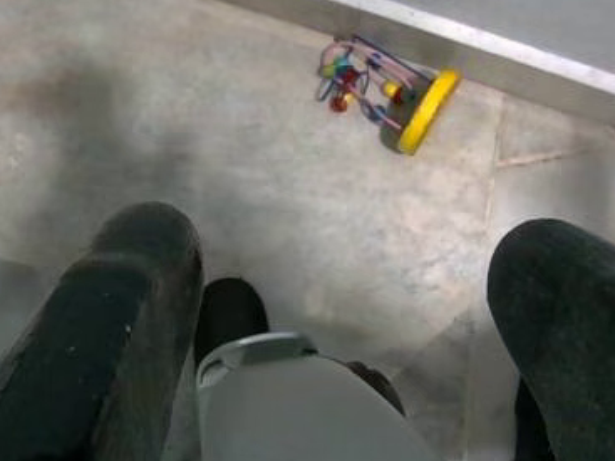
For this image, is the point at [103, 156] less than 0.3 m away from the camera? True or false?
false
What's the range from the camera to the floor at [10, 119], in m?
0.615
